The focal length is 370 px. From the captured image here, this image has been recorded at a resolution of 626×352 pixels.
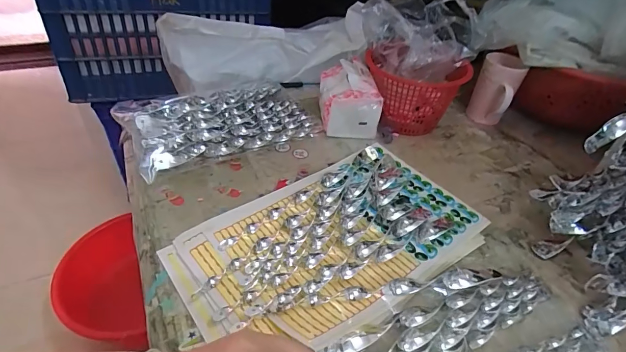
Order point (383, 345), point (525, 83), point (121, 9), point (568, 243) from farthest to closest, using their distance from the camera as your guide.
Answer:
point (121, 9)
point (525, 83)
point (568, 243)
point (383, 345)

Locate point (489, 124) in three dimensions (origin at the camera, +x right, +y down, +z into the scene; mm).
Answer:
(373, -109, 774)

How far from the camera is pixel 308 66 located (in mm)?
829

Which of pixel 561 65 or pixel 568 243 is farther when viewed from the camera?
pixel 561 65

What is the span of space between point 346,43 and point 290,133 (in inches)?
12.29

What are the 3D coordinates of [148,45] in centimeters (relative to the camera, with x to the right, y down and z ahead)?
(-45.9, -36.4, 102.3)

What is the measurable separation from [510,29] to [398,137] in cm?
33.8

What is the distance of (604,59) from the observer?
666 mm

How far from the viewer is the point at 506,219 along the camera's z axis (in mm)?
543

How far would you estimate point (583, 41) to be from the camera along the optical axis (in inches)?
26.85

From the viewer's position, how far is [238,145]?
609mm

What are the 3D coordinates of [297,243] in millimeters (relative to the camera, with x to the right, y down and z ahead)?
(-19, 85, 460)

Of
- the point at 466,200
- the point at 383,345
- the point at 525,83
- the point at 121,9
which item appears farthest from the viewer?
the point at 121,9

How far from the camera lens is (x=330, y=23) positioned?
973 millimetres

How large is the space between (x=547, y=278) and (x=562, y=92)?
455 millimetres

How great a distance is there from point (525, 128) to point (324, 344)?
68.8cm

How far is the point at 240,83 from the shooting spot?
750 mm

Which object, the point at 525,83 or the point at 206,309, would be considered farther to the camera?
the point at 525,83

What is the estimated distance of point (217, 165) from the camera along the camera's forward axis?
575 millimetres

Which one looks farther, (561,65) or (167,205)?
(561,65)

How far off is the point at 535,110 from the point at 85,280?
1.324m

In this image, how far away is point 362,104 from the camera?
0.647 m

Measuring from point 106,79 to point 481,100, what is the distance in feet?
3.226
